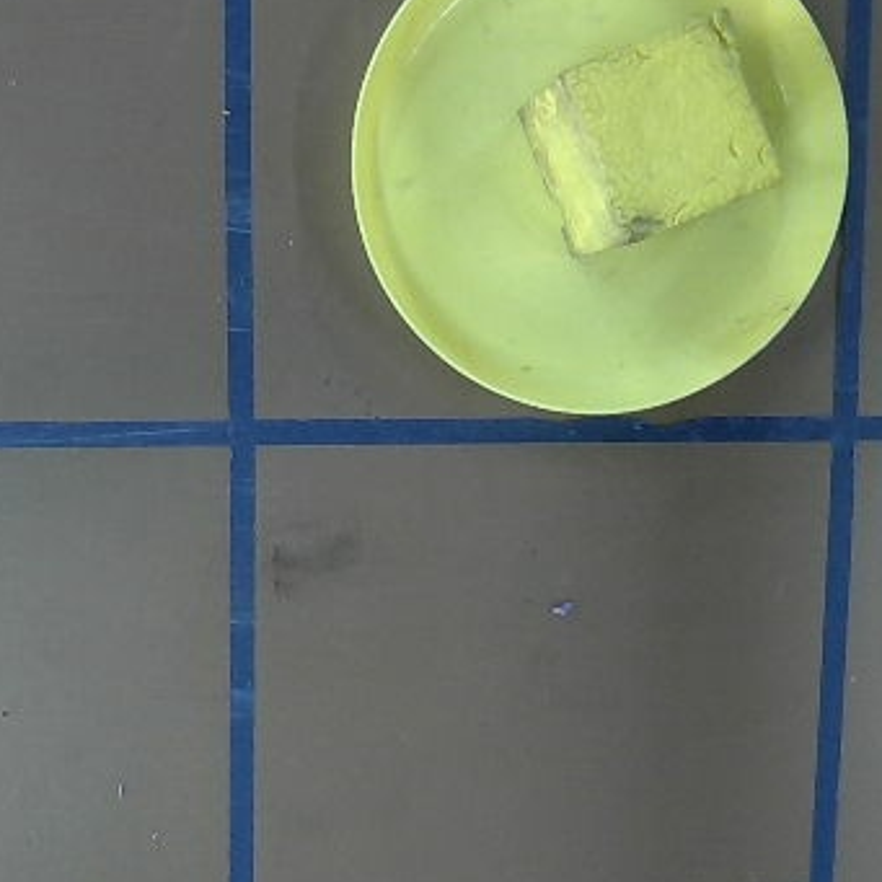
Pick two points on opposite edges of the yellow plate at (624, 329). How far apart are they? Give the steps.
Real size ≈ 18.4 cm
Opposite edges: (353, 157), (847, 157)
Size in the image = 847 − 353 = 494 px
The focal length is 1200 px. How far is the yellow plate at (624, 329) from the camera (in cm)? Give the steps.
Depth = focal length × real size / size in the image = 1200 × 18.4 / 494 = 44.7 cm
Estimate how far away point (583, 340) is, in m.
0.457
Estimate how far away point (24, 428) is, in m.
0.455
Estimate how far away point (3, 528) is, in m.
0.459
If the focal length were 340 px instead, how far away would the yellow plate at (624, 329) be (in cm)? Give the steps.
Depth = focal length × real size / size in the image = 340 × 18.4 / 494 = 12.7 cm
